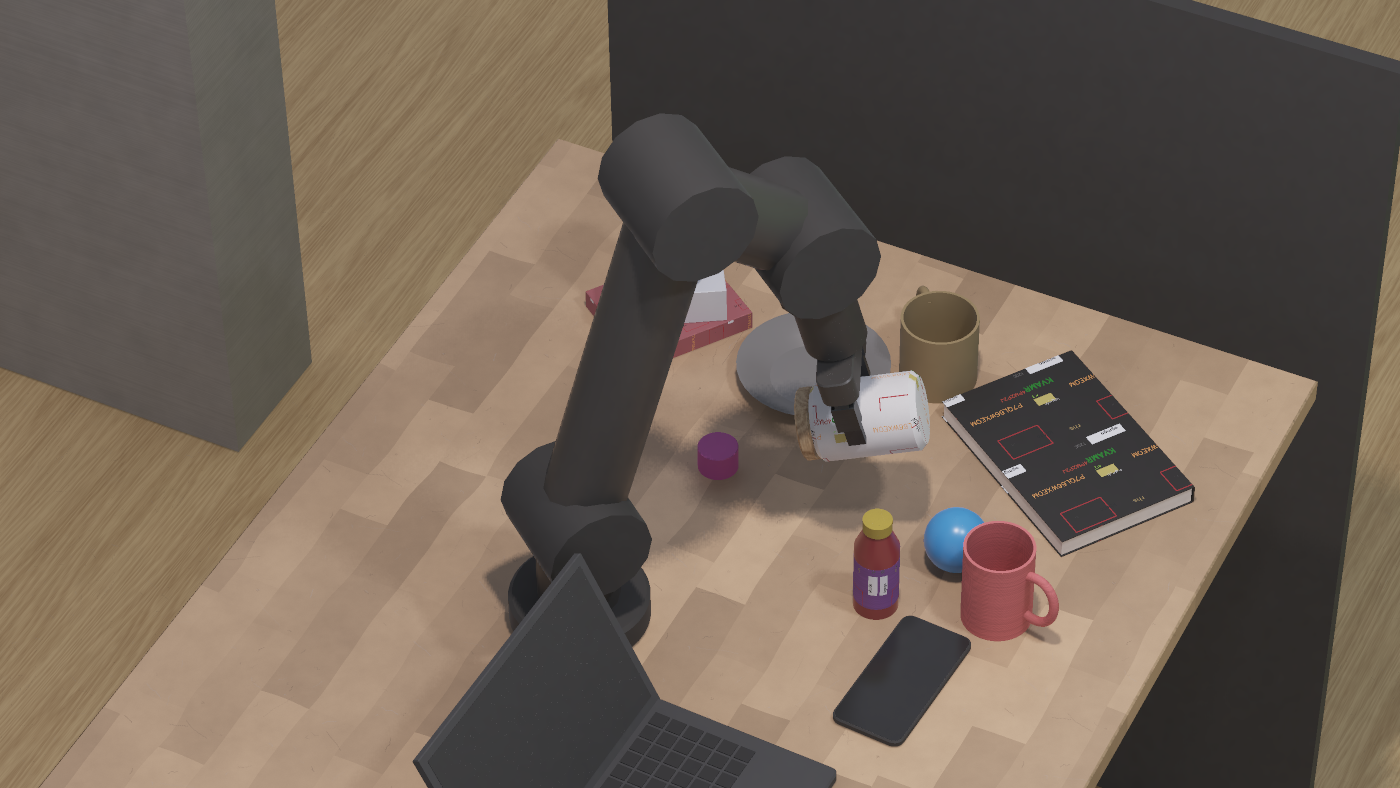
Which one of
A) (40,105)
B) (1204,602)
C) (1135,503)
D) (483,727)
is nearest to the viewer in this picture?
(483,727)

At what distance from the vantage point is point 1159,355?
179.68 inches

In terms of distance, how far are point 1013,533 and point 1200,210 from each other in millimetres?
577

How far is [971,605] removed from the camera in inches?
167.26

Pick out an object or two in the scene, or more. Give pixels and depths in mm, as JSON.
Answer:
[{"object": "book", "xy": [1067, 453], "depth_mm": 4426}, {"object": "cylinder", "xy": [718, 456], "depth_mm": 4419}]

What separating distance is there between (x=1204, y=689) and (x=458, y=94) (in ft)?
5.708

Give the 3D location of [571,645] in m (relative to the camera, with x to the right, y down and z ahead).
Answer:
(-0.124, 0.242, 4.101)

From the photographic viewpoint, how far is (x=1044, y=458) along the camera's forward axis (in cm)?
442.1

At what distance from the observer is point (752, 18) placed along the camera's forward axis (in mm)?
4782

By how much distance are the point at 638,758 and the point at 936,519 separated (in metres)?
0.410

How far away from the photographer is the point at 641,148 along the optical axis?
3.959 m

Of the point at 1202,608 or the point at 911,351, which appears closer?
the point at 911,351

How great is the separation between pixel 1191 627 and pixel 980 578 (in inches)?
37.00

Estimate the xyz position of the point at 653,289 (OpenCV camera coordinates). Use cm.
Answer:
(-4.4, -9.8, 399.3)

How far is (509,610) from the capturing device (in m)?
4.273

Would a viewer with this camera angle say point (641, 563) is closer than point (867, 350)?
Yes

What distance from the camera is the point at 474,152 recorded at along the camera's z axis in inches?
246.42

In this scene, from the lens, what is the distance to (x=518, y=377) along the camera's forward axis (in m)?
4.551
